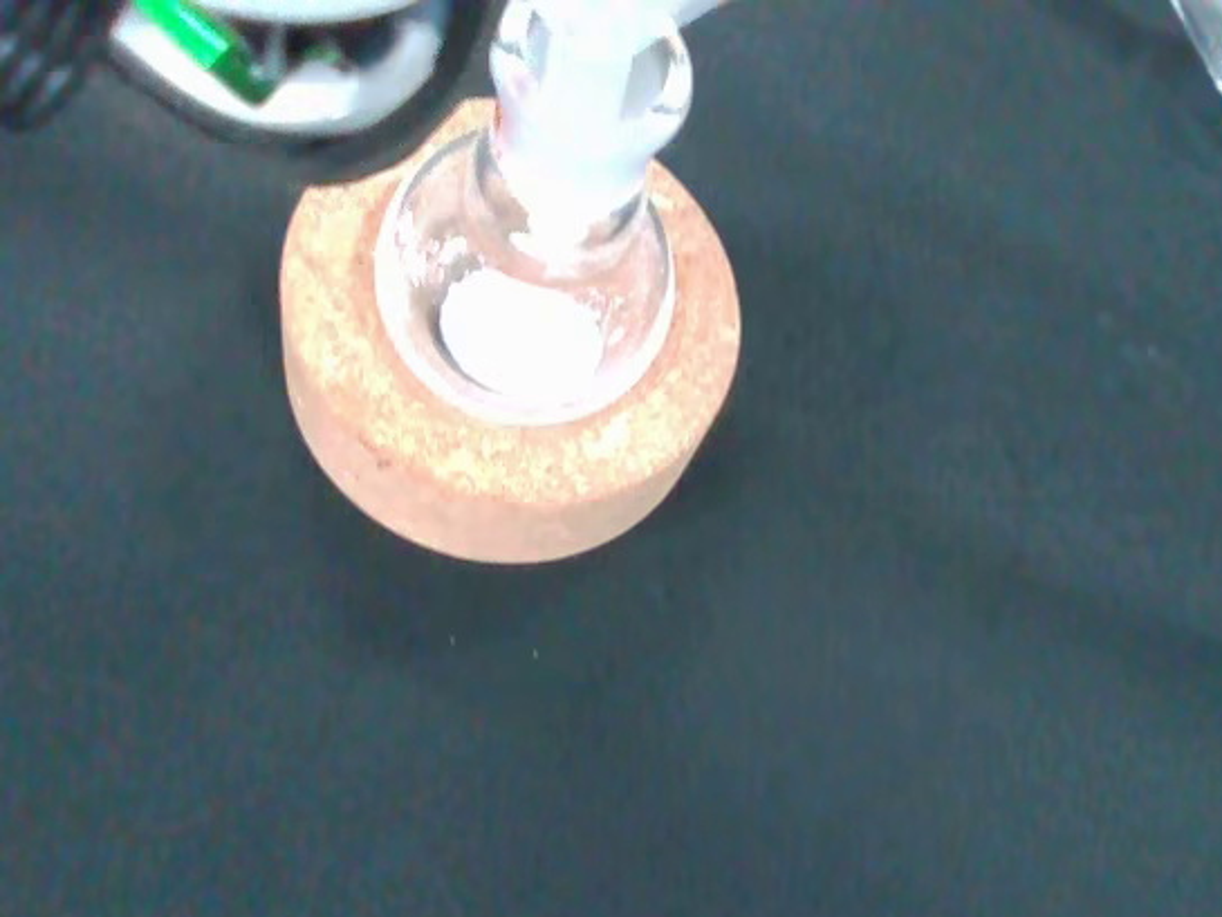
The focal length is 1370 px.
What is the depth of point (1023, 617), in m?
0.278
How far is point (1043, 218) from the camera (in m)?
0.315
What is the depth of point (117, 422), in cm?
23.9
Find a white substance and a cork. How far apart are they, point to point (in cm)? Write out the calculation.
White substance: pixel (521, 337), depth ≈ 22.6 cm
Cork: pixel (465, 487), depth ≈ 22.4 cm
Difference across the image ≈ 2.6 cm
Depth difference = 22.6 − 22.4 = 0.2 cm
Straight-line distance = √(difference across the image² + depth difference²) = √(2.6² + 0.2²) = 2.6 cm
